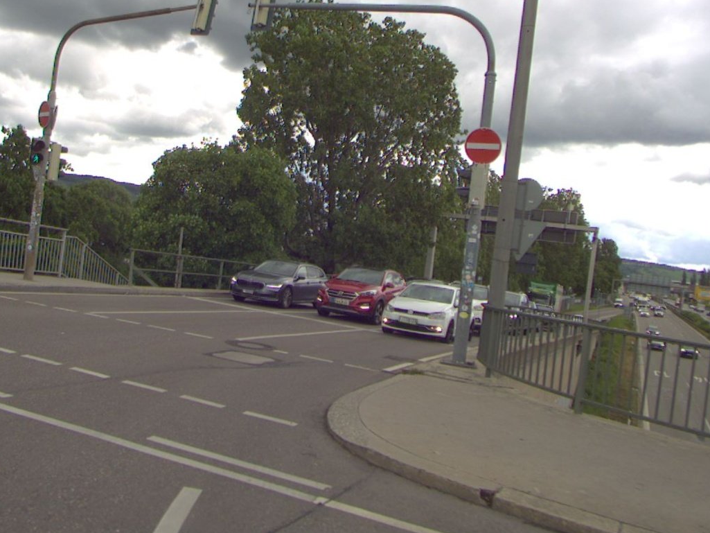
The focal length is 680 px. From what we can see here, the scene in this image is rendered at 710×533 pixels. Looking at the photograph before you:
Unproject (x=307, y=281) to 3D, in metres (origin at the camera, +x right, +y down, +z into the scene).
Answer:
(-1.55, 0.48, 22.25)

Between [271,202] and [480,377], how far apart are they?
21.8 metres

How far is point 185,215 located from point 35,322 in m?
25.6

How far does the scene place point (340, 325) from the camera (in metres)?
18.1

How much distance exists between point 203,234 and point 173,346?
2127cm

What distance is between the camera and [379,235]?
4225 centimetres

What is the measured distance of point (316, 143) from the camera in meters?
47.6

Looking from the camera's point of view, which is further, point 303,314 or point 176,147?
point 176,147

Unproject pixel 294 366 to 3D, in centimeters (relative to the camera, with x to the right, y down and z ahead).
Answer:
(-86, 134, 961)

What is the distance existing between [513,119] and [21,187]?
1597cm

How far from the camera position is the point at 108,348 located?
8646mm

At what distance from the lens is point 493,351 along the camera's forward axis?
34.7 ft

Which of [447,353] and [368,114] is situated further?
[368,114]

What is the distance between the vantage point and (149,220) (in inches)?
1239

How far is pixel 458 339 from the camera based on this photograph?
19376mm

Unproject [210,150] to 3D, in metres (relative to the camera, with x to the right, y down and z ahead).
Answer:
(-6.87, -5.35, 31.82)

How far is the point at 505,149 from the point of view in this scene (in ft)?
44.7

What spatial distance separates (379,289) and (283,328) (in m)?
6.06

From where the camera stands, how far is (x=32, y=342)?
820 centimetres

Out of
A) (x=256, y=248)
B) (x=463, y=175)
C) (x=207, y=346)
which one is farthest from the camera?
(x=463, y=175)

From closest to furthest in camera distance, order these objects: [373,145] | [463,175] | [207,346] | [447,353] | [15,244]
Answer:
[207,346] < [447,353] < [15,244] < [373,145] < [463,175]

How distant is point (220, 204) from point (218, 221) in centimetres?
155
